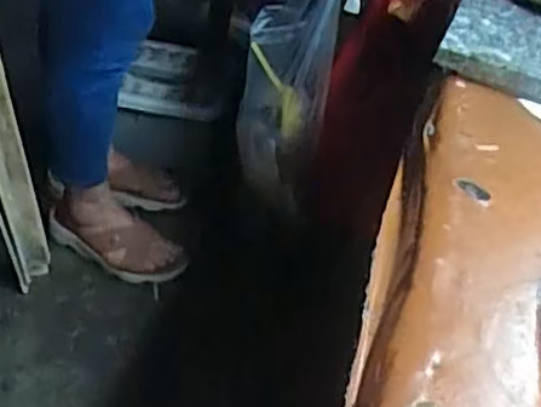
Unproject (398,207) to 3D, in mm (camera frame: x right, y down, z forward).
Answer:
(89, 3, 536)

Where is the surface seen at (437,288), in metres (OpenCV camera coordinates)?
(0.098, 0.050, 0.454)

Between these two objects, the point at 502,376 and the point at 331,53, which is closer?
the point at 502,376

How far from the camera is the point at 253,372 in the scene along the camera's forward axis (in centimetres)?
112.0

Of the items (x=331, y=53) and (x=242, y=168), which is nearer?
(x=331, y=53)

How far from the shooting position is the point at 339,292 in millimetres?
1124

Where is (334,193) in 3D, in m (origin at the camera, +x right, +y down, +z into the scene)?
(0.091, -0.015, 1.100)

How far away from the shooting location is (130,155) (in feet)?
4.682

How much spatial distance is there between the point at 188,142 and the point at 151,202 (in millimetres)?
125

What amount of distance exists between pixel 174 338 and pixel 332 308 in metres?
0.242

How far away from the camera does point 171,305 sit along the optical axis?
1232 millimetres

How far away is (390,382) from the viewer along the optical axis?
407 mm

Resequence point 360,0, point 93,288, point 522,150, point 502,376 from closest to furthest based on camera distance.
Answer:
1. point 502,376
2. point 522,150
3. point 360,0
4. point 93,288

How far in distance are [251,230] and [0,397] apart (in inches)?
17.46

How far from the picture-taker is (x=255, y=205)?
48.17 inches

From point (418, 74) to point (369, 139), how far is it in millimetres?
114

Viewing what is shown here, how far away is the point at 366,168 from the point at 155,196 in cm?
43.5

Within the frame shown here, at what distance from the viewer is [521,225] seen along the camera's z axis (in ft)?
1.651

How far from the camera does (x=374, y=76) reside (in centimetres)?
99.3

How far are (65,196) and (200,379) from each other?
367mm

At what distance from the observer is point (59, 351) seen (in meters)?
1.132

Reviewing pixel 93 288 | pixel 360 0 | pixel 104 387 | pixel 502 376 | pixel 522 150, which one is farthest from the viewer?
pixel 93 288

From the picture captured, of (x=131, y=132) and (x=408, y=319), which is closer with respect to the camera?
(x=408, y=319)
